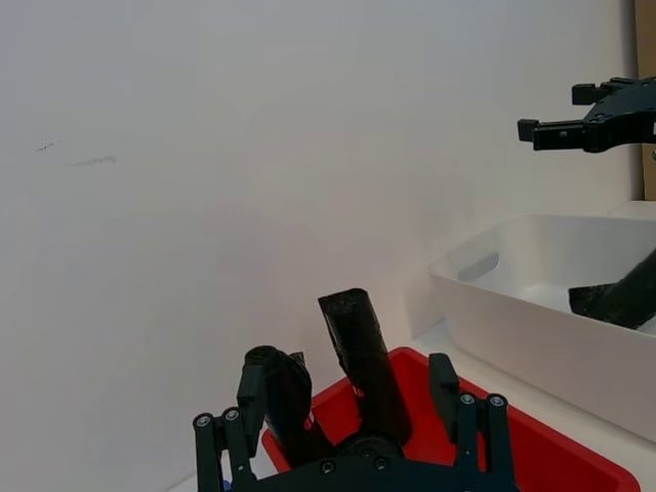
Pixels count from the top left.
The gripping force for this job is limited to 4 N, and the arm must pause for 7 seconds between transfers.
The spot at (518, 166) is less than 0.4 m from camera, true? True or false?
false
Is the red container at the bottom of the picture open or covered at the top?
The red container is open at the top.
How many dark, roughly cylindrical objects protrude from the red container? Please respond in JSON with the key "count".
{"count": 2}
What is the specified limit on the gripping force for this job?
The gripping force is limited to 4 N.
Estimate the distance that separates the spot at (518, 166) and the spot at (323, 447). (Unit: metres)
0.50 m
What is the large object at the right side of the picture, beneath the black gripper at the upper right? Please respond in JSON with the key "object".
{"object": "white container"}
Out of the spot at (491, 173) and the white box at (523, 306), which one is the farther away?
the spot at (491, 173)
